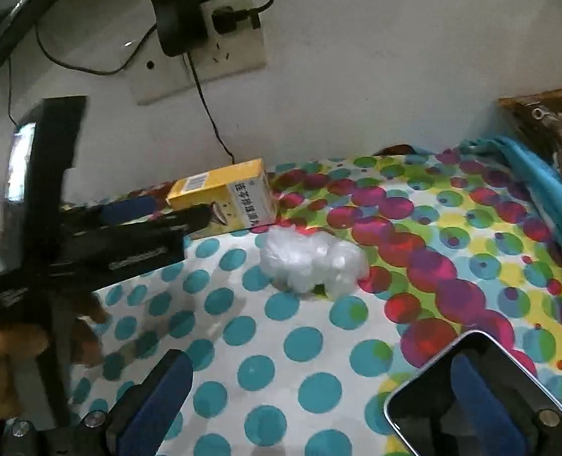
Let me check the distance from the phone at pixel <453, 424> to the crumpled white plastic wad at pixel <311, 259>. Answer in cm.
13 centimeters

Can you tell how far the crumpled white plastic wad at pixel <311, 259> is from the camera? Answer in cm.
19 centimeters

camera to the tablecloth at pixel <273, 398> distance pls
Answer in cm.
16 centimeters

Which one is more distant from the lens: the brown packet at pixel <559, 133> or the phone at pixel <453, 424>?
The brown packet

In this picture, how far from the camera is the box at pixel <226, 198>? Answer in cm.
26 centimeters

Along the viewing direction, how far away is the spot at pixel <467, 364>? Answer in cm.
8 centimeters

